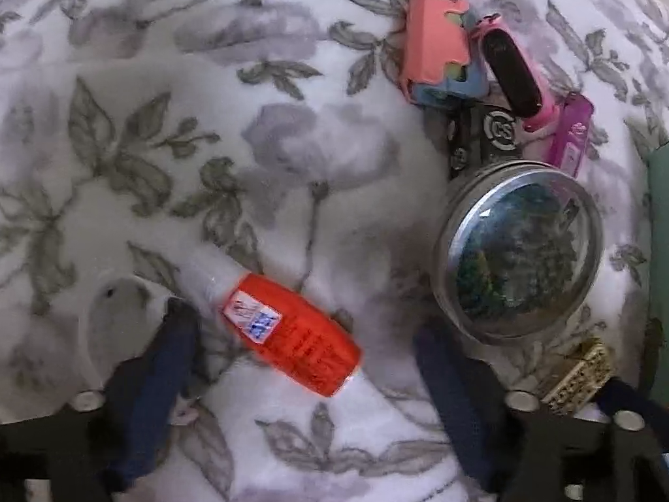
Set the gripper width for the orange glue bottle near (270, 316): how wide is it in metres? Answer: 0.025
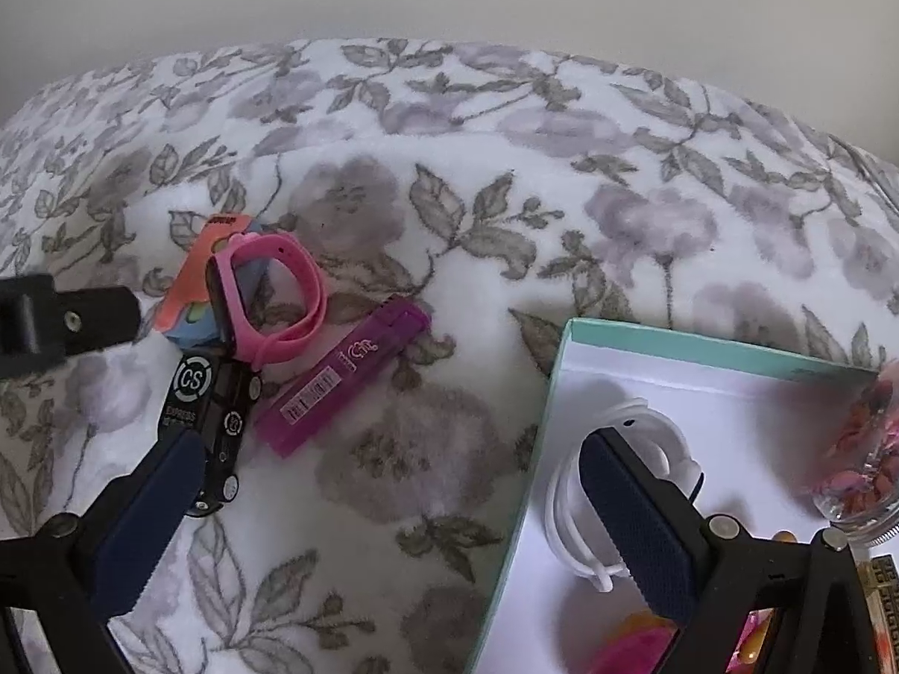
Set the gripper width for the purple lighter near (373, 342): how wide is it in metres? Answer: 0.020
